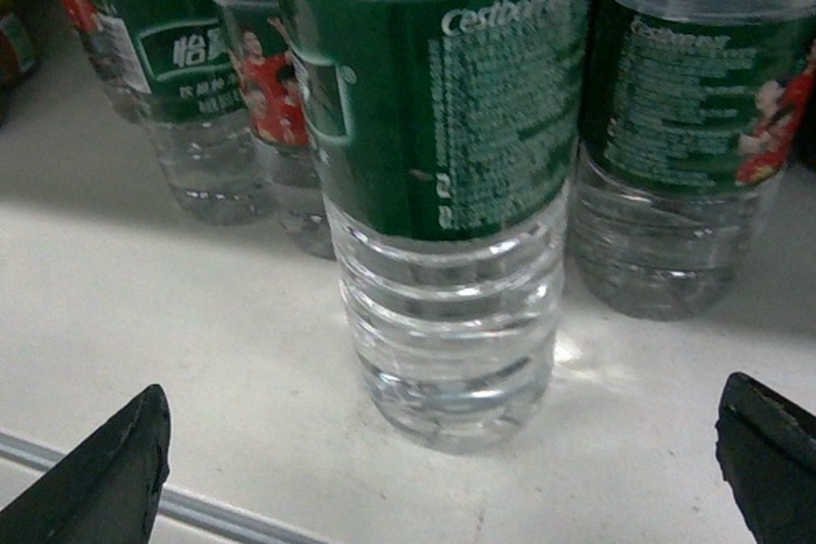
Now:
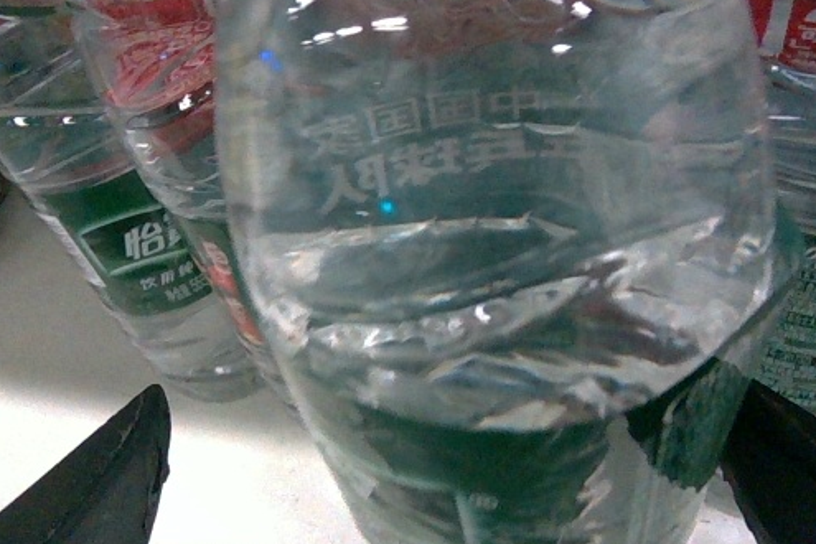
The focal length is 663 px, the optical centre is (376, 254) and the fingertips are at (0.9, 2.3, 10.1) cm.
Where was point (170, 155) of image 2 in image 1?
out of view
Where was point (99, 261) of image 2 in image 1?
[149, 64]
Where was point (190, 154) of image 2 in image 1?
out of view
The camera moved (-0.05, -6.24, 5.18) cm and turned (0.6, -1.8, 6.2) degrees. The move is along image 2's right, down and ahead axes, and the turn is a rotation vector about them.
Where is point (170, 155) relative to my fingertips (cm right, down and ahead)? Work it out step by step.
In image 1: out of view, so can't triangulate
Depth by eye ≈ 14.7 cm
Right of the camera = (x − centre x) × depth ÷ focal length = (170 − 376) × 14.7 ÷ 663 = -4.6 cm
Down from the camera = (y − centre y) × depth ÷ focal length = (155 − 254) × 14.7 ÷ 663 = -2.2 cm
Offset = (right, down, depth) − fingertips = (-4.6, -2.2, 14.7) − (0.9, 2.3, 10.1) = (-5.5, -4.5, 4.6) cm
Is that point where the fingertips would close? no
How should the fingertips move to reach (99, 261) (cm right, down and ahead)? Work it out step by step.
In image 1: (149, 64)
Lens distortion: small
Corrected for the turn = (149, 64) rotated by (-0.6, 1.8, -6.2) degrees = (154, 98)
Parallax in y = 98 − 261 = -163 px
Pixels from centre = 98 − 254 = -156 px
Depth = (focal length × move down − pixels from centre × move ahead) ÷ parallax = (663 × (-6.24) − (-156) × 5.18) ÷ (-163) = (-4137.12 − (-808.08)) ÷ (-163) = -3329.04 ÷ (-163) = 20.4 cm
Right of the camera = (x − centre x) × depth ÷ focal length = (99 − 376) × 20.4 ÷ 663 = -8.5 cm
Down from the camera = (y − centre y) × depth ÷ focal length = (261 − 254) × 20.4 ÷ 663 = 0.2 cm
Offset = (right, down, depth) − fingertips = (-8.5, 0.2, 20.4) − (0.9, 2.3, 10.1) = (-9.4, -2.1, 10.3) cm
Is that point where the fingertips would close? no
